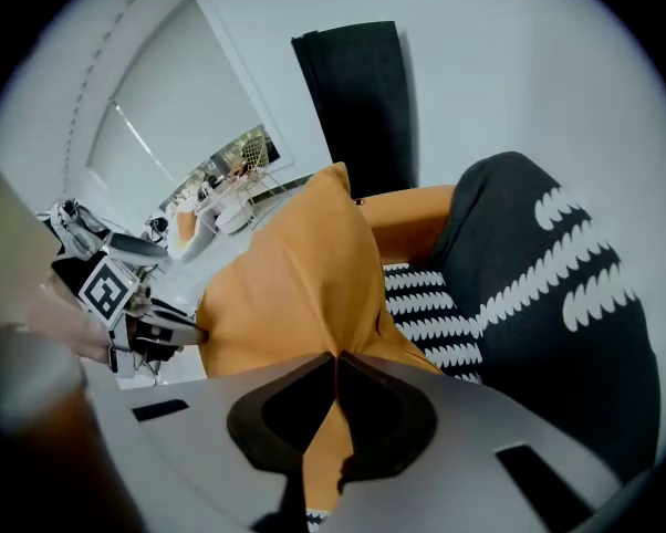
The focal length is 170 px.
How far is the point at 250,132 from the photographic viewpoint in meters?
1.308

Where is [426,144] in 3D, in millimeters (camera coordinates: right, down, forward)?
(370, -491, 532)

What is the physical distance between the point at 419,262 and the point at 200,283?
1760 mm

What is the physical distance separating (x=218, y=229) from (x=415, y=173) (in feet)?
6.678

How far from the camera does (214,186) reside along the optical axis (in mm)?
1722

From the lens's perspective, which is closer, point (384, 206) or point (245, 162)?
point (384, 206)

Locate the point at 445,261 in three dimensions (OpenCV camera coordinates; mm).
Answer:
(256, -12, 341)

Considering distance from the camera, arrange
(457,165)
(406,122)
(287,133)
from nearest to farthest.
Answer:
(457,165) < (406,122) < (287,133)

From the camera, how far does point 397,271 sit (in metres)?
0.434

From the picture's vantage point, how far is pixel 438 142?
0.433m

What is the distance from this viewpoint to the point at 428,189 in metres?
0.333

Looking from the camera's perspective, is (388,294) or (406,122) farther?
(406,122)

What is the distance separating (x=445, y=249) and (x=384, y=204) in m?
0.173

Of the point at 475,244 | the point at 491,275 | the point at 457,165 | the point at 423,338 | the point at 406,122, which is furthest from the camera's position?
the point at 406,122

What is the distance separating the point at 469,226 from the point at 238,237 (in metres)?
1.768

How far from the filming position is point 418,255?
0.421 m

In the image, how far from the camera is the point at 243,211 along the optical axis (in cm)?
151.1

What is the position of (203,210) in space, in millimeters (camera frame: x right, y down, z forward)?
(-1374, -590, 1487)

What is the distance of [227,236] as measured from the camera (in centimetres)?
162.9

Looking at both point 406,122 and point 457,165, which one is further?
point 406,122

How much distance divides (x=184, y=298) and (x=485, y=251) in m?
2.062

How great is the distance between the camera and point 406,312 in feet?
1.176

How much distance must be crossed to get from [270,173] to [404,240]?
5.684ft
